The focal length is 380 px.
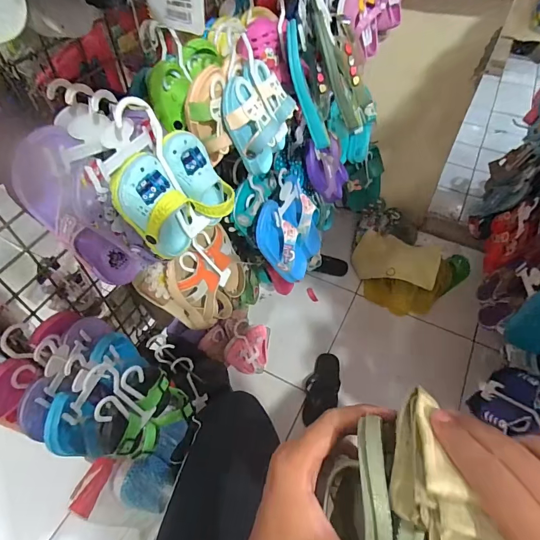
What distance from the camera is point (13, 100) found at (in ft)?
1.42

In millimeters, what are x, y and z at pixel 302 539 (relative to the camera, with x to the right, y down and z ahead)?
(21, 173, 242)

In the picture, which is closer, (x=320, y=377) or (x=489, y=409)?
(x=489, y=409)

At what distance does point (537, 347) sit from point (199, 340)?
68.6 cm

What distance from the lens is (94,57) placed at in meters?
0.49

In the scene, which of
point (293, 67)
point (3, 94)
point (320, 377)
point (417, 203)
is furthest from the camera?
point (417, 203)

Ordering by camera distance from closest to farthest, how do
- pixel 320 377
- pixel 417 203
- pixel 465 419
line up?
1. pixel 465 419
2. pixel 320 377
3. pixel 417 203

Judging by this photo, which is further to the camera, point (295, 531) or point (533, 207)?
point (533, 207)

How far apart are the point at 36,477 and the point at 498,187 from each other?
1.71 m

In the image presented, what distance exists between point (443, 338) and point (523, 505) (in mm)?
1100

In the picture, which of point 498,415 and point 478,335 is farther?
point 478,335

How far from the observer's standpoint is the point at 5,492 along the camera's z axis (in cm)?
115.9

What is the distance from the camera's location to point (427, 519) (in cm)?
20.1

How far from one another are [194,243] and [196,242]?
0.043 ft

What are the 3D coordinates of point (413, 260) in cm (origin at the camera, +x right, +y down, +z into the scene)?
(48.8, -3.3, 128.5)

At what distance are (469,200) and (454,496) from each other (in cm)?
167.3

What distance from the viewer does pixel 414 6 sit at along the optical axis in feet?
3.04

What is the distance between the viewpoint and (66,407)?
49.6 centimetres

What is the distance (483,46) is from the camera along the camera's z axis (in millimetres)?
963

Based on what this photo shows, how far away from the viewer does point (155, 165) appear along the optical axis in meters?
0.39

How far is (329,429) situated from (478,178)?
178.0 centimetres

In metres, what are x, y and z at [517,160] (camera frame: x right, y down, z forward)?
(0.774, -0.341, 1.179)

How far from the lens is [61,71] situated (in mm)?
455
